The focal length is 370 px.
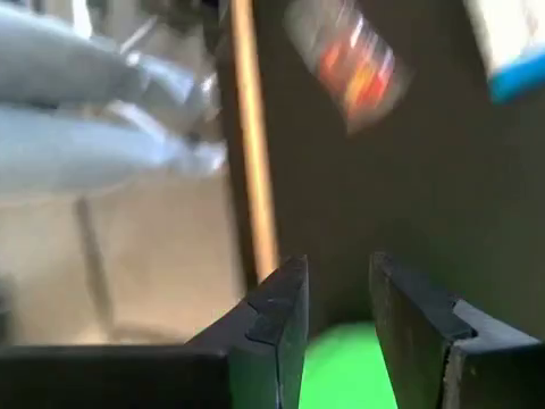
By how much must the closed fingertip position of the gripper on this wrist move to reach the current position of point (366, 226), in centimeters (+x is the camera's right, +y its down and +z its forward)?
(3.5, -0.5, 11.0)

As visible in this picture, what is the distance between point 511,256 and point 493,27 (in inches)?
4.40

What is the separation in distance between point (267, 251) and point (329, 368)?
99 mm

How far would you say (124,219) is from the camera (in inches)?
65.29

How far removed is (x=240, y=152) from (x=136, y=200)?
1.437m

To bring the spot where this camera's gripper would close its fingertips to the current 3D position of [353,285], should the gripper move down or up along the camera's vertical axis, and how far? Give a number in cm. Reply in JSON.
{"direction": "down", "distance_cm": 3.3}

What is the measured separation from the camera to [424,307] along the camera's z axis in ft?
0.221

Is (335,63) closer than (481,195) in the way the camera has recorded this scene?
No

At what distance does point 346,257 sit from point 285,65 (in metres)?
0.124

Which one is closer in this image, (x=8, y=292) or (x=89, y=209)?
(x=89, y=209)

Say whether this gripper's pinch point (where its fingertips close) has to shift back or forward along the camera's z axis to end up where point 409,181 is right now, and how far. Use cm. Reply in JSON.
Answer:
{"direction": "forward", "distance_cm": 9.1}

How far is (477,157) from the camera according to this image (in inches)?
7.00

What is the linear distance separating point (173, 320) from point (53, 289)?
868mm

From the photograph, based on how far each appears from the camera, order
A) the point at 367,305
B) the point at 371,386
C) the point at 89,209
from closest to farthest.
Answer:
the point at 371,386, the point at 367,305, the point at 89,209

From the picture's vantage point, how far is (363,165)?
210 millimetres

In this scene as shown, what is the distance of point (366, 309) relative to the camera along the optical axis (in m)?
0.230

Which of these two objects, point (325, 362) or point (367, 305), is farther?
point (367, 305)

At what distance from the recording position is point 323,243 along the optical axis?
0.236 m

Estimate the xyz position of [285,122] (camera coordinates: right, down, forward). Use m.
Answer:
(0.009, -0.052, 0.231)

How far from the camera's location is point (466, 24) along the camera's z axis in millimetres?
168

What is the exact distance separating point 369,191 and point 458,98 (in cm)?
6.8

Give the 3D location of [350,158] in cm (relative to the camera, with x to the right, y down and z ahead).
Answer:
(4.6, -2.7, 21.4)

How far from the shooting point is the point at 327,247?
0.235 m

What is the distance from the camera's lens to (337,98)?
0.688ft

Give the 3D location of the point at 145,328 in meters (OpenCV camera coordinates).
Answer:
(-0.582, 0.577, 1.765)

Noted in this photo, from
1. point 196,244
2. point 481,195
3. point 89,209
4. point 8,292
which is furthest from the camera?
point 8,292

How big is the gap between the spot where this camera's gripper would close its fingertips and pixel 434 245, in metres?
0.115
